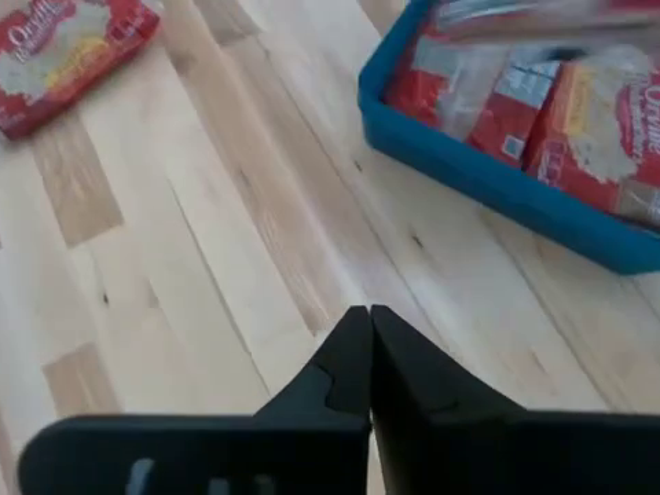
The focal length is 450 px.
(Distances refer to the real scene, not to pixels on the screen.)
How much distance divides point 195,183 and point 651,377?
364mm

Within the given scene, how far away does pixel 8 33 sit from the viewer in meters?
0.376

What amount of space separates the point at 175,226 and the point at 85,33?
7.71 inches

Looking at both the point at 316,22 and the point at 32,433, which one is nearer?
the point at 32,433

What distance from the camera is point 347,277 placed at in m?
0.330

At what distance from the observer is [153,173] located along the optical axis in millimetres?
355

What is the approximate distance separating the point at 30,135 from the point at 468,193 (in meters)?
0.363

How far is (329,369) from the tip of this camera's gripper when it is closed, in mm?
40

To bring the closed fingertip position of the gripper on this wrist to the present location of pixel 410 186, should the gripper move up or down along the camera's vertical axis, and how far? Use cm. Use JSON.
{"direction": "up", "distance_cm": 6.8}

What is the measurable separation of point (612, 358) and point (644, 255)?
0.077 metres

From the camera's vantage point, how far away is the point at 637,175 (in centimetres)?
30.7

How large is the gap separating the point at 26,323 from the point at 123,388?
0.293ft

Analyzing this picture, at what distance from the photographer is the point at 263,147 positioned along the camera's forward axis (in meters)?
0.363

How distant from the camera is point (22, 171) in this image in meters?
0.354

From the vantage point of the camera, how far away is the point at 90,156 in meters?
0.359

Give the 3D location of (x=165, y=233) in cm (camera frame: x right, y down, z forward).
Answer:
(-12.7, -1.1, 33.9)

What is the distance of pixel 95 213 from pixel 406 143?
0.246 meters

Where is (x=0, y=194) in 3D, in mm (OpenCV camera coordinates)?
(-265, -43, 347)

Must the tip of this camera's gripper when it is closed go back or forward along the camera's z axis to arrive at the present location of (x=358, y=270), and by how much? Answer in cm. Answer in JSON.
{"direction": "forward", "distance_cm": 22.2}

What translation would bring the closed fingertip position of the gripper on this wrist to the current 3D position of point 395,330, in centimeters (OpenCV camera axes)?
(0.5, -0.2, -2.0)

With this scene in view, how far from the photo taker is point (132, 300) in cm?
32.2

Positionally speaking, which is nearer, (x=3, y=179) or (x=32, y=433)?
(x=32, y=433)

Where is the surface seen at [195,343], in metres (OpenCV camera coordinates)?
(-0.096, 0.068, 0.313)

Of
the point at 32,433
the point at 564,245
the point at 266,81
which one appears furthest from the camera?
the point at 266,81

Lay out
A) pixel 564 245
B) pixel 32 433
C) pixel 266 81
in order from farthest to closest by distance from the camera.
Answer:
1. pixel 266 81
2. pixel 564 245
3. pixel 32 433

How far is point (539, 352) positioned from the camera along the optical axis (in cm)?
31.4

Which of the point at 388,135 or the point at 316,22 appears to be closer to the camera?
the point at 388,135
